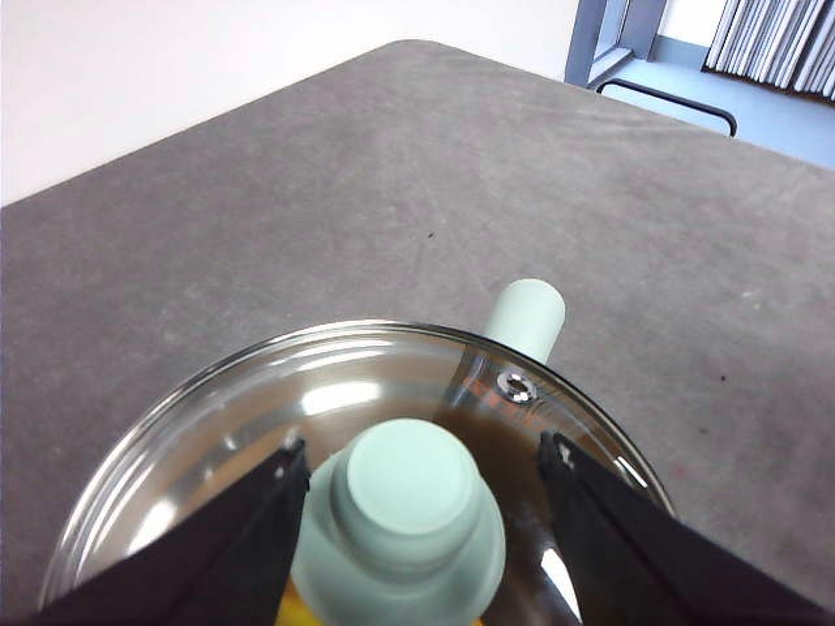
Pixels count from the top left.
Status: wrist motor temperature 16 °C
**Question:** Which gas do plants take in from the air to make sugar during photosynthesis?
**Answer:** Plants take in carbon dioxide.

**Question:** Is the lid seen at (261,404) positioned to the left or right of the gripper in this frame?
**Answer:** left

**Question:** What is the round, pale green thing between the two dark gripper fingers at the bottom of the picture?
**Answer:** It is the knob of a lid.

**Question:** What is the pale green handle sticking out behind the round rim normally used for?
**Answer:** It is used for holding and moving the cookware.

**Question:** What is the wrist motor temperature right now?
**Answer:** 16 °C

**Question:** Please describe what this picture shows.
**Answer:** Two dark gripper fingers are on either side of a pale green knob on a round, shiny lid, which rests on a grey surface in a room with a white wall.

